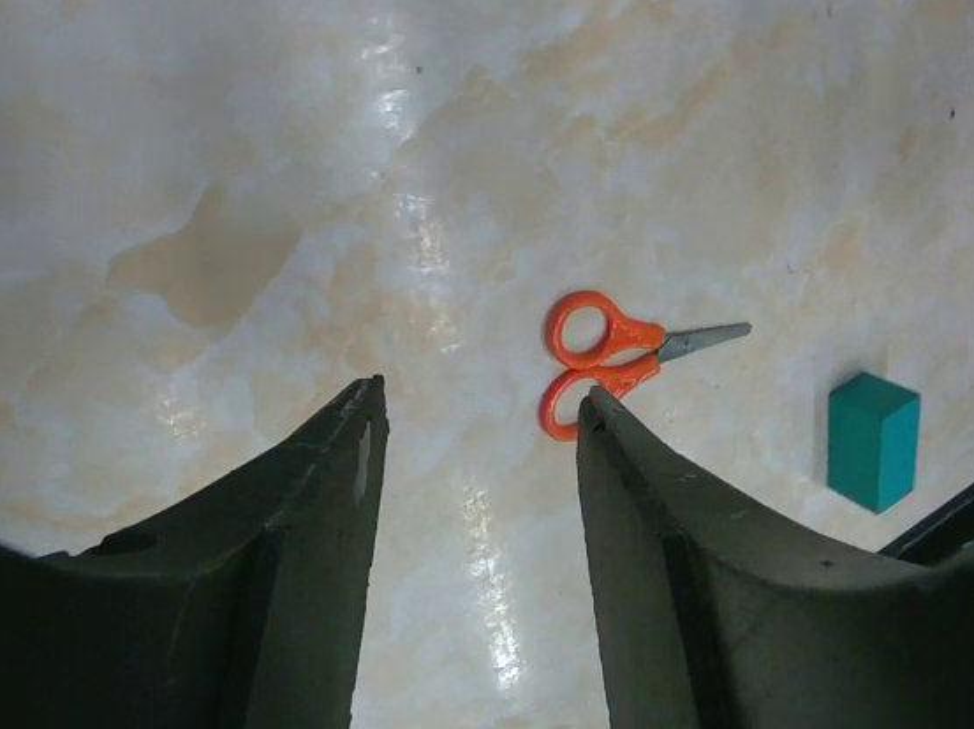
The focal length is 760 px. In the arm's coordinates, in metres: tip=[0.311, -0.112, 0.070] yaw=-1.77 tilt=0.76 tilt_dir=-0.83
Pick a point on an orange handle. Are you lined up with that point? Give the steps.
Orange handle: pixel (631, 333)
Where the gripper would land, going straight down: (366, 328)
Gap right in the image ~ 0.090 m
Gap up in the image ~ -0.016 m
Image right, in the arm's axes = (cos(yaw), sin(yaw)) = (cos(-1.77), sin(-1.77)) = (-0.198, -0.980)
Image up, in the arm's axes = (-sin(yaw), cos(yaw)) = (0.980, -0.198)
Move = gap right * image right + gap up * image up = 0.090 * (-0.198, -0.980) + (-0.016) * (0.980, -0.198) = (-0.034, -0.085) m
New position = tip + move = (0.311, -0.112) + (-0.034, -0.085) = (0.277, -0.197) m
Length of the move = sqrt((-0.034)**2 + (-0.085)**2) = 0.092 m
Lined up (within 0.02 m)? 0.092 >= 0.02, so no
